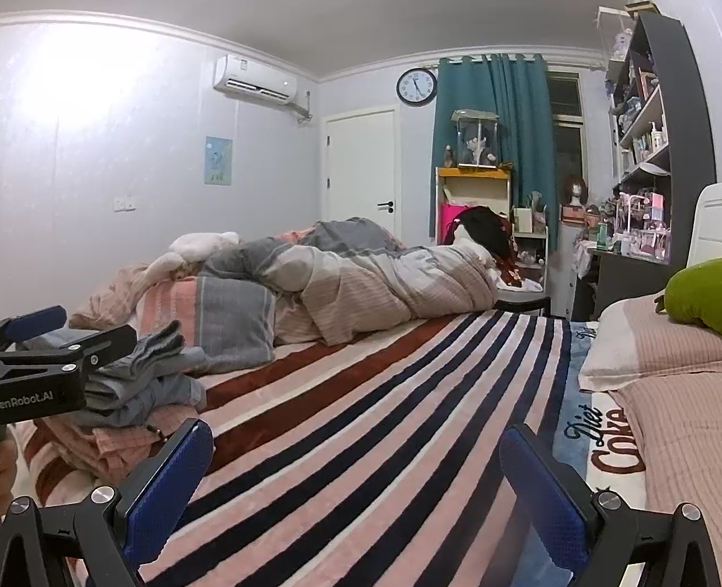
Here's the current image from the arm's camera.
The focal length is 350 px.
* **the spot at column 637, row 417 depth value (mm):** 454
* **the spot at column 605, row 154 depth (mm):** 2199
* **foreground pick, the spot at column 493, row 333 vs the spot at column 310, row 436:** spot at column 310, row 436
